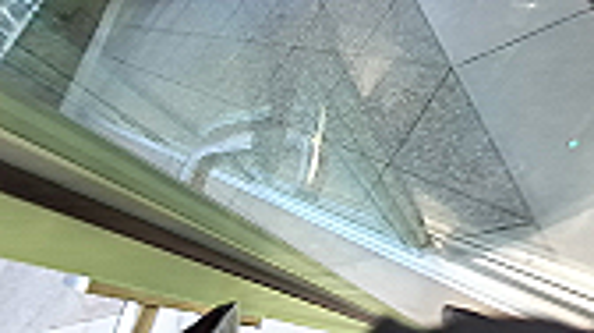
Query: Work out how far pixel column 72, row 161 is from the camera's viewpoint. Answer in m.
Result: About 0.19 m
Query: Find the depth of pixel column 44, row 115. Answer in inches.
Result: About 7 in
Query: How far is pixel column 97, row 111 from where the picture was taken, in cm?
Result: About 24 cm
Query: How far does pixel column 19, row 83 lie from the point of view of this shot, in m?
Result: About 0.18 m
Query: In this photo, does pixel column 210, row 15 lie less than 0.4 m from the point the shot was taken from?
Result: Yep
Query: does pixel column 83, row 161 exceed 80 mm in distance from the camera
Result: Yep
